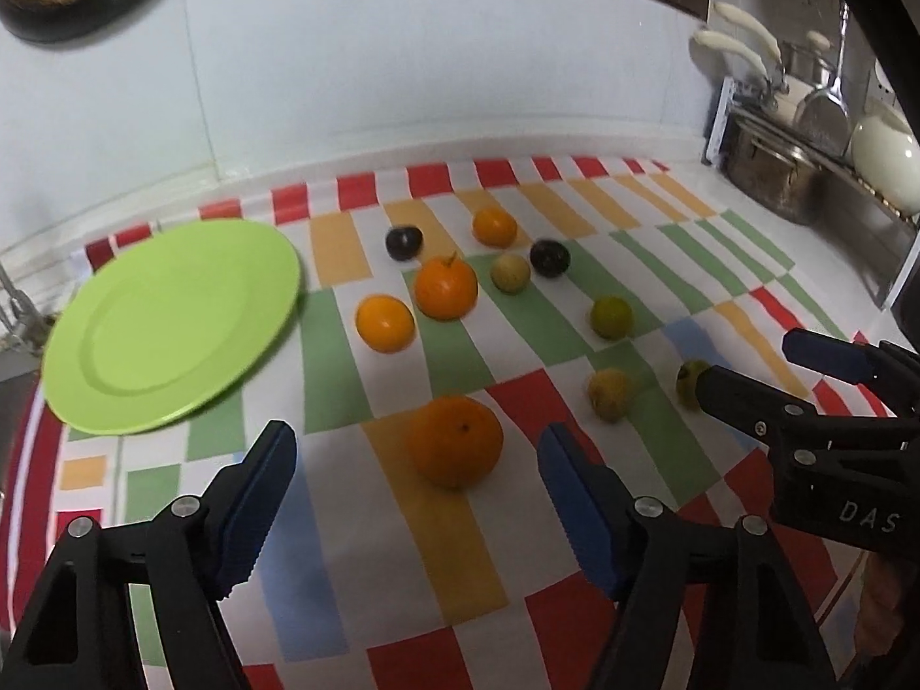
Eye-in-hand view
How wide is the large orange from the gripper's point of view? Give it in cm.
Roughly 4.1 cm.
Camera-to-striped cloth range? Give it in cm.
Roughly 11.9 cm.
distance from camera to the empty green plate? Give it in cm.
Roughly 24.5 cm.
